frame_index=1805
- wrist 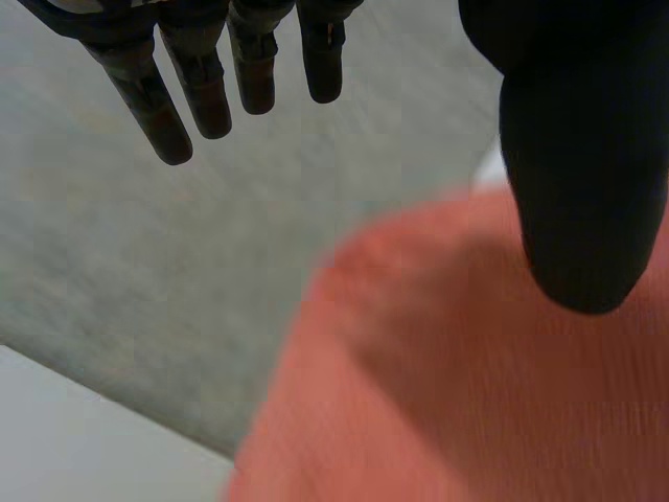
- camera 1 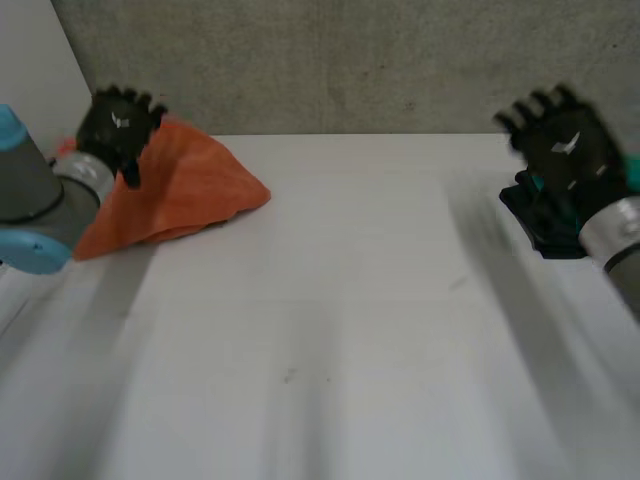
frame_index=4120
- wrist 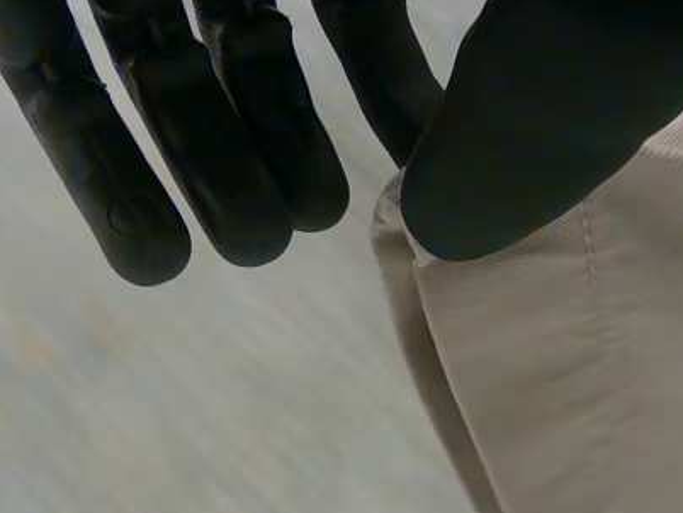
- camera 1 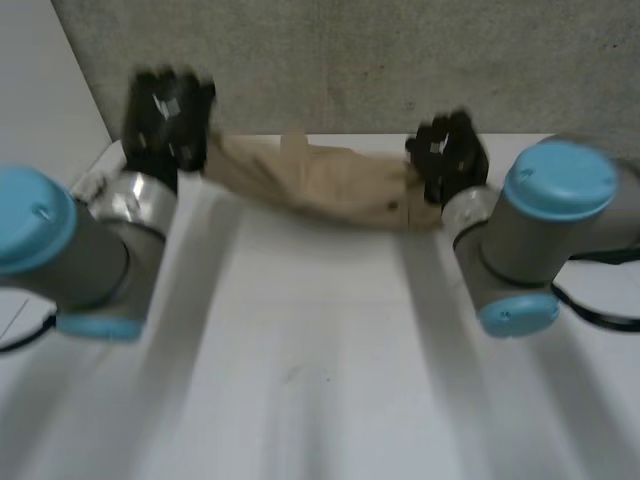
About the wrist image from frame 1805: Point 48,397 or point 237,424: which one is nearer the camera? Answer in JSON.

{"answer": "point 48,397"}

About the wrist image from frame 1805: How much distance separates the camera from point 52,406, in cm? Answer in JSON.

{"answer_cm": 41.7}

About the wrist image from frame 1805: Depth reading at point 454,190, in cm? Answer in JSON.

{"answer_cm": 55.2}

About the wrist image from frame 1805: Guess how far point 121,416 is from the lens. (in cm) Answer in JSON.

{"answer_cm": 45.4}

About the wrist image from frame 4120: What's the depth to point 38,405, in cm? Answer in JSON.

{"answer_cm": 56.0}

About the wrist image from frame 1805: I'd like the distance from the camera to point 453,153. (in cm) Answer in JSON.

{"answer_cm": 54.9}

